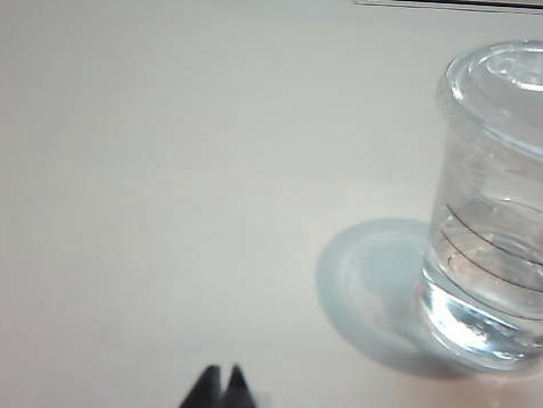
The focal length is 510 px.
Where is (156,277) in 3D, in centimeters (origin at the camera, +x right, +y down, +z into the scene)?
(-6.0, 3.9, 27.3)

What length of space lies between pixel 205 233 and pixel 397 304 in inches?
4.44

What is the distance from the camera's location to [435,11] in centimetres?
58.0

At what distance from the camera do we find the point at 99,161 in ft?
1.14

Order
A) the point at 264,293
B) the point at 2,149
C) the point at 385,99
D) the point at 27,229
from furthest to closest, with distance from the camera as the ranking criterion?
the point at 385,99 → the point at 2,149 → the point at 27,229 → the point at 264,293

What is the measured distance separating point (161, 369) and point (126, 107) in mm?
231

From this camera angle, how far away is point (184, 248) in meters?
0.29

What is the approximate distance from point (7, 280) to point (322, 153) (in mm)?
209

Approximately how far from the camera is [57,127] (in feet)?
1.23

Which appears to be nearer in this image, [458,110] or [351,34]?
[458,110]

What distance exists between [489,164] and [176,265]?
0.560 feet

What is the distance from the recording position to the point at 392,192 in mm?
334

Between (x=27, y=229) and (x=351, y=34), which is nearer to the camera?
(x=27, y=229)

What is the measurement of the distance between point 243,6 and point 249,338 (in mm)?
431

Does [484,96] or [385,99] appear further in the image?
[385,99]

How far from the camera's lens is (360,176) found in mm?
345

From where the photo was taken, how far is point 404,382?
234 millimetres

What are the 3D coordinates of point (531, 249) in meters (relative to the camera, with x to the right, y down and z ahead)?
(0.092, 0.016, 0.183)

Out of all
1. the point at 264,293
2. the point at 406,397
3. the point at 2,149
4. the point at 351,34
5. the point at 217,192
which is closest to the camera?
the point at 406,397

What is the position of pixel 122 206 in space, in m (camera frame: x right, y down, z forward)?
(-0.091, 0.001, 0.314)

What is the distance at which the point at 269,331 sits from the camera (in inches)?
9.87

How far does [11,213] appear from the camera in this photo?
305 mm

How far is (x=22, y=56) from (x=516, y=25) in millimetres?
503
